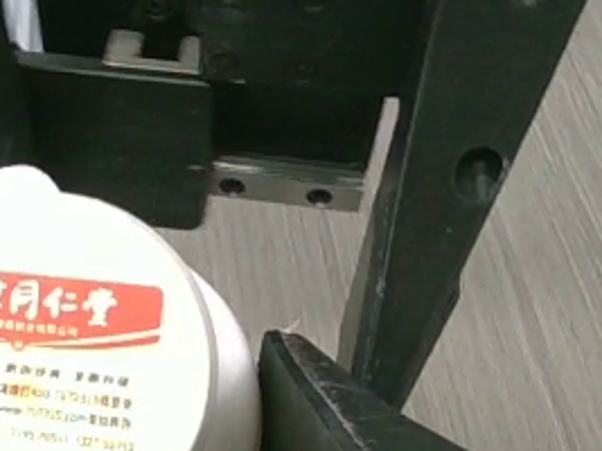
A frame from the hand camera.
Find the depth of the spot at pixel <25, 71>. -> 19.1cm.
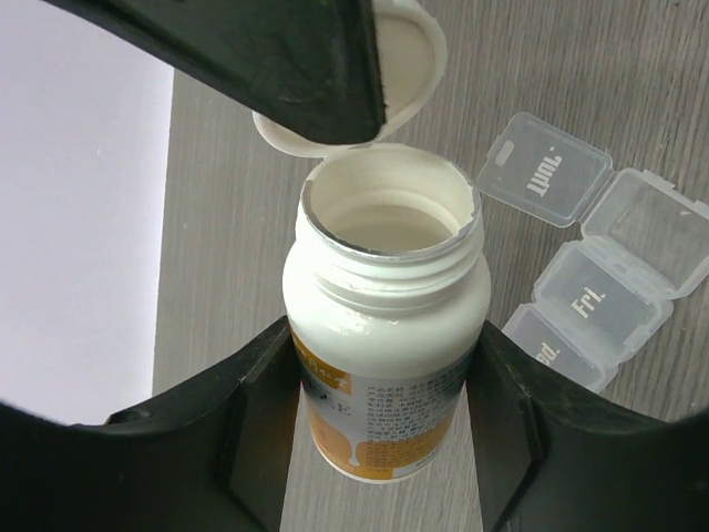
Find the depth of the spot at pixel <504, 505>. -> 9.5cm.
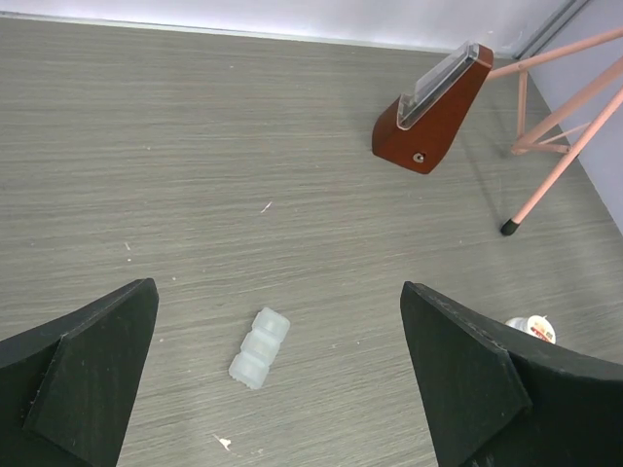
Find the depth of the spot at pixel <128, 429>. -> 40.8cm.
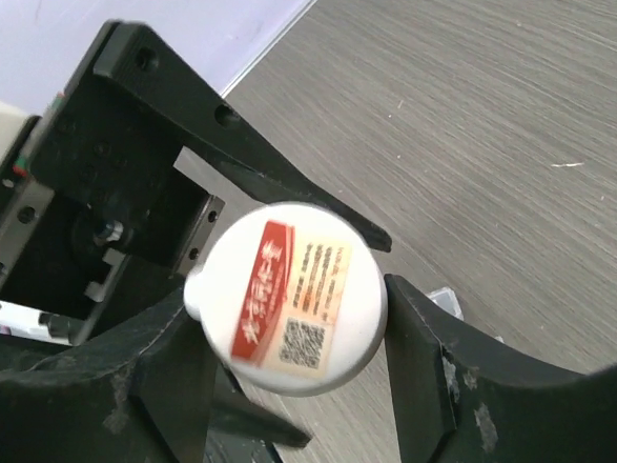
Find the depth of the spot at pixel <468, 202>. -> 43.1cm.
